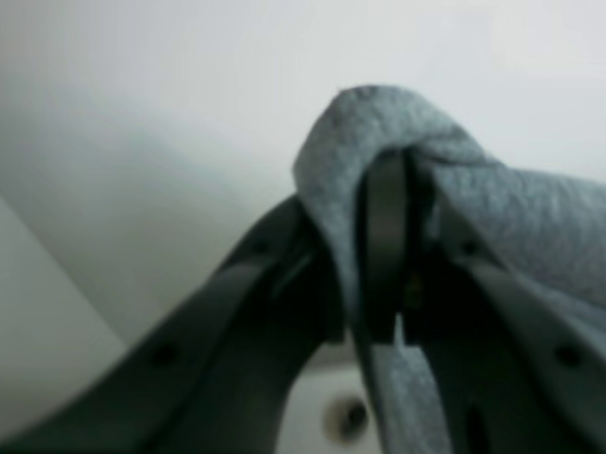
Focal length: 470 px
Estimate how far point (99, 240) lies from point (479, 289) in the physical scene. [centimetres] A rough figure will do. Just the number.
=> 67
Point (588, 150) is how far from the camera? [centimetres] A rough figure will do. Just the number.
=> 48
What's the spatial distance between point (578, 110) and point (90, 58)? [centimetres] A rough figure will do. Just the number.
=> 52
Need the farther of point (90, 58) and point (481, 387) from the camera.
=> point (90, 58)
Camera-to-point (265, 125) range? [centimetres] A rough figure will do. Just the number.
=> 53
Can you measure point (588, 150) to point (481, 387)? [centimetres] A rough figure will do. Just the number.
=> 51
Which one is more in the foreground, point (99, 240) or point (479, 289)?
=> point (479, 289)
